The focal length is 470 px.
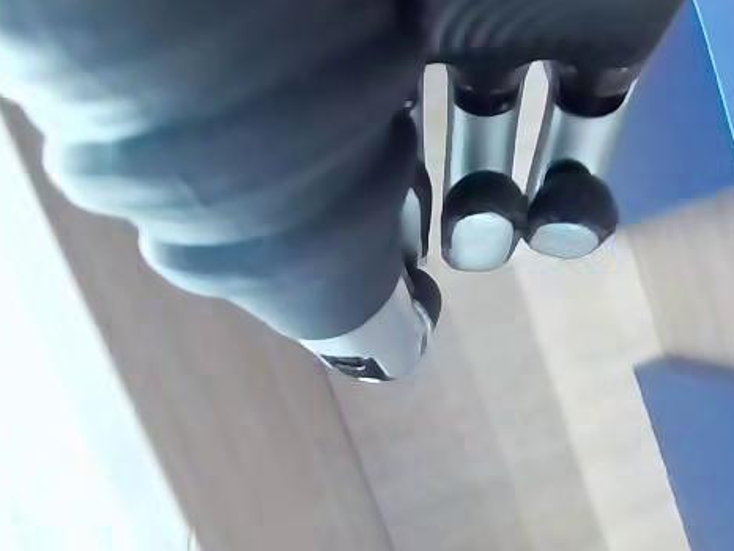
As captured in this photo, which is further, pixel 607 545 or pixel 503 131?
pixel 607 545

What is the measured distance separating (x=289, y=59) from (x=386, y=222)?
0.030 metres

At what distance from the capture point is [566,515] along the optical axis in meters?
0.416

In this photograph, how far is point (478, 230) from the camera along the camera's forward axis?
0.388 feet

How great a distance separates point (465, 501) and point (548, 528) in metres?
0.084

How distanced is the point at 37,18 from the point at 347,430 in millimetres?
396

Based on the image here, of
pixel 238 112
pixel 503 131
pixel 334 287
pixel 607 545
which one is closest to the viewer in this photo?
pixel 238 112

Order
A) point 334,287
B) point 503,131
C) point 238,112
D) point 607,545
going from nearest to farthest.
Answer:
point 238,112, point 334,287, point 503,131, point 607,545

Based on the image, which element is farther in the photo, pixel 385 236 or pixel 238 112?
pixel 385 236

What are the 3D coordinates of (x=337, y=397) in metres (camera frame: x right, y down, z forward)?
(-0.026, 0.107, 0.413)

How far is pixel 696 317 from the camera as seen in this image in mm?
371

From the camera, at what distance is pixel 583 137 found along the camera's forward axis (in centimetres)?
12.3

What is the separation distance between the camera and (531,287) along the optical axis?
42.8cm

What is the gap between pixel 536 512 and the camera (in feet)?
1.368

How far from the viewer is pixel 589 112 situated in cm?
11.6

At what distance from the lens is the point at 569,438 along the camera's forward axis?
16.59 inches

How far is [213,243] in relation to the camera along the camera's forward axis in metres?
0.063

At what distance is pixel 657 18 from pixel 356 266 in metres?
0.060

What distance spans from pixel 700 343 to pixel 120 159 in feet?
1.459

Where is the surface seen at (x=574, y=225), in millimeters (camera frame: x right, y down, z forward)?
(50, -12, 114)

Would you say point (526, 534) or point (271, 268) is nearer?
point (271, 268)

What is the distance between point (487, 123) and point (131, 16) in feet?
0.306

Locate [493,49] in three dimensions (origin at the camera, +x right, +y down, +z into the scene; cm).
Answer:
(2.0, -3.5, 7.7)
